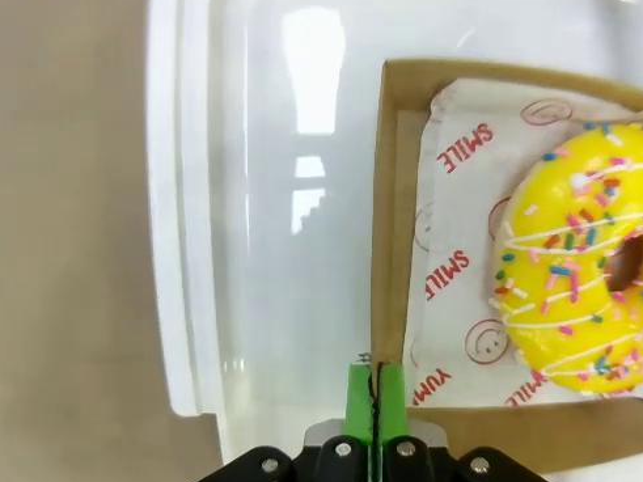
> Camera-to-brown cardboard tray at (393, 204) range, in millimeters?
155 mm
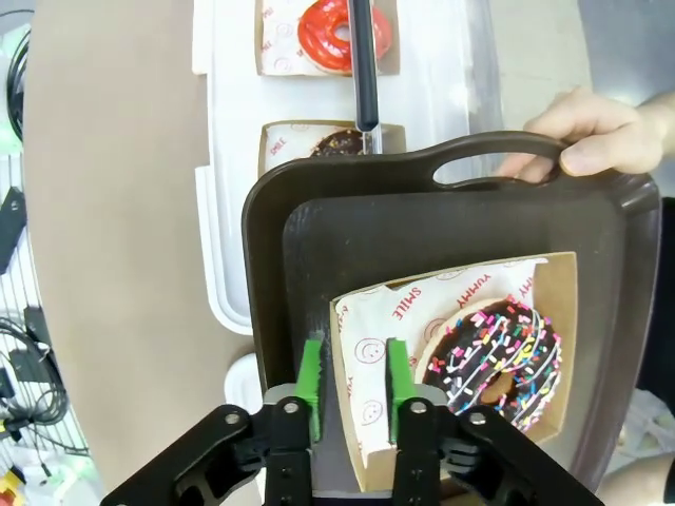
> Camera-to-spot at pixel (556, 19) range, in millimeters?
420 mm
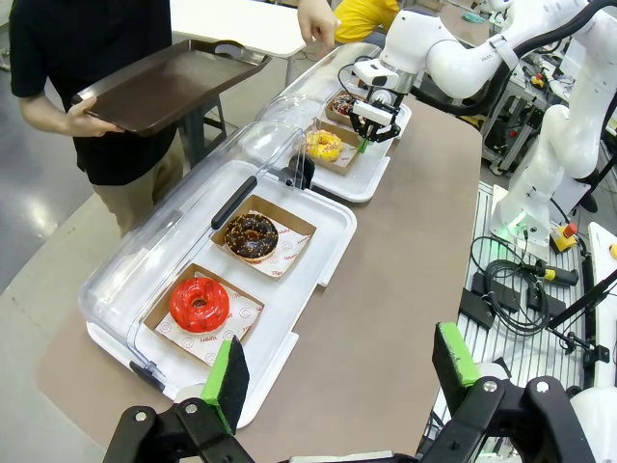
> Camera-to-spot at pixel (546, 221) range, in millimeters?
882 mm
